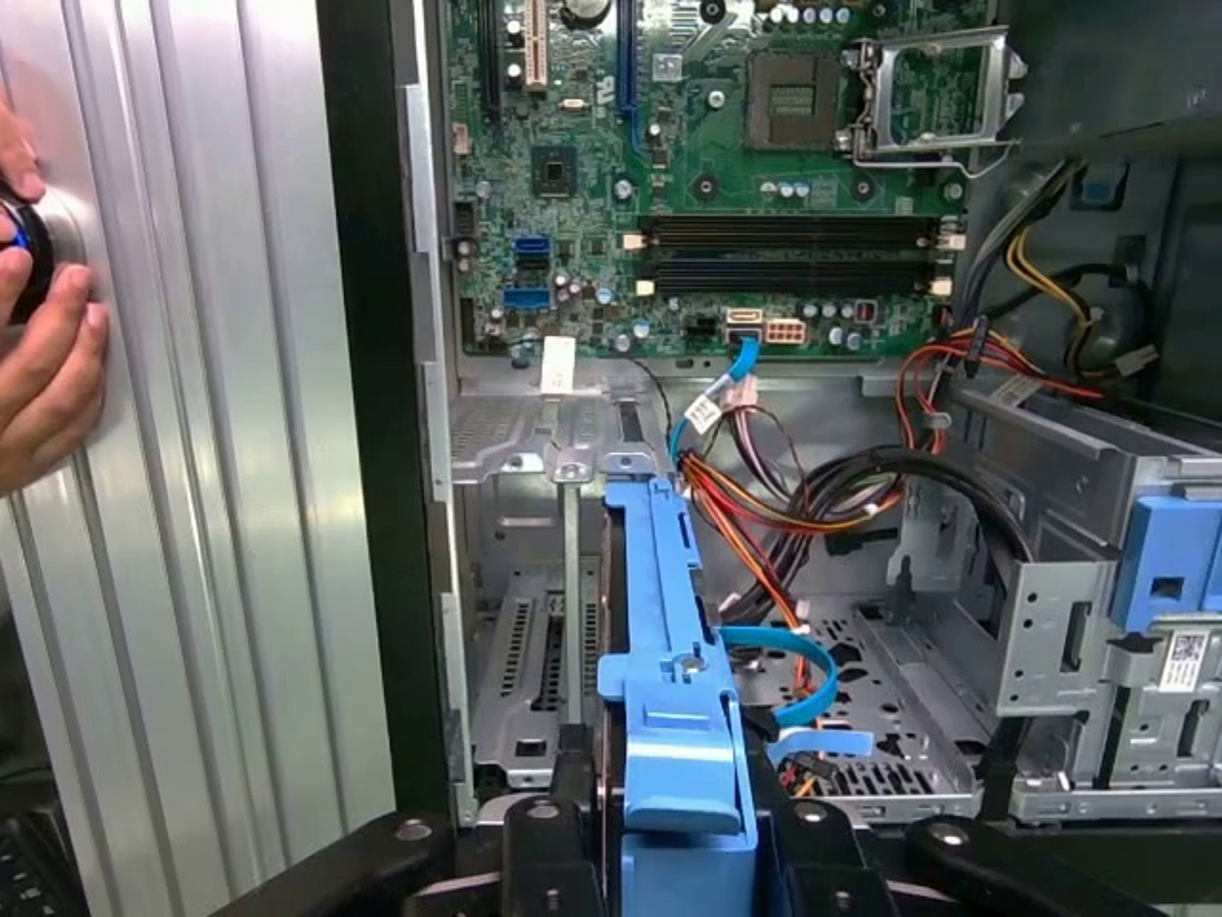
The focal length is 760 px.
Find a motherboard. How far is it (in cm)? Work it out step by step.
Location: (663, 195)
Opposite edges: (453, 179), (967, 179)
Apparent span = 967 - 453 = 514 px
Actual span ~ 24.5 cm
Depth = focal length * actual span / apparent span = 760 * 24.5 / 514 = 36.2 cm
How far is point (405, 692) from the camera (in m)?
0.257
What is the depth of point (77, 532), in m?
0.420
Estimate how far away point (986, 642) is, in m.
0.348
